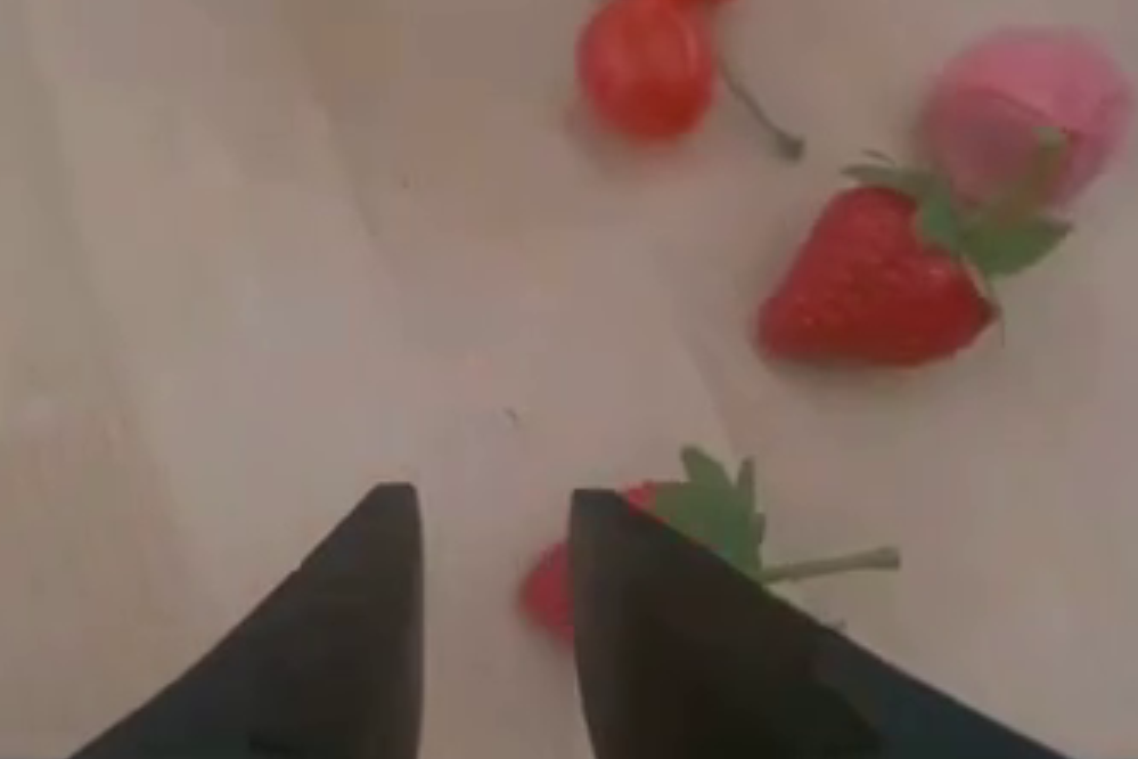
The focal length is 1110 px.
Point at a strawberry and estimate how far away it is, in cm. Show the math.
Pixel: (883, 295)
Edge pixels: (781, 285), (1067, 234)
Apparent span = √((1067 - 781)² + (285 - 234)²) = 291 px
Physical span ≈ 4.6 cm
Depth = focal length × physical span / apparent span = 1110 × 4.6 / 291 = 17.5 cm
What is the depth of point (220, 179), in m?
0.20
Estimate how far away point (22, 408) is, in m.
0.19
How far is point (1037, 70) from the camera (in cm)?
18.6
